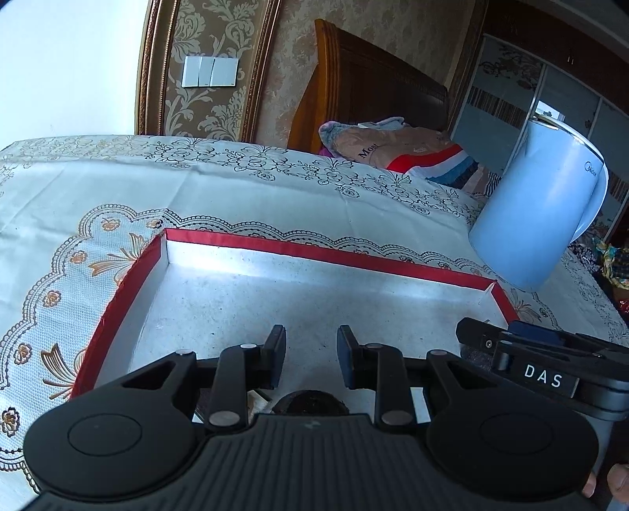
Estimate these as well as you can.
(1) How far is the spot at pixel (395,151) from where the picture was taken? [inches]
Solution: 39.0 inches
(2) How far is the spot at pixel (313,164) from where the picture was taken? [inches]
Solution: 18.5 inches
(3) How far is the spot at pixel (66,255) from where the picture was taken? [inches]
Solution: 7.7 inches
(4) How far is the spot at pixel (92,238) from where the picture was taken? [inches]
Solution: 8.8 inches
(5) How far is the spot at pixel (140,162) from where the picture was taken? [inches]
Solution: 13.8 inches
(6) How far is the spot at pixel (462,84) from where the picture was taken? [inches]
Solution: 94.0 inches
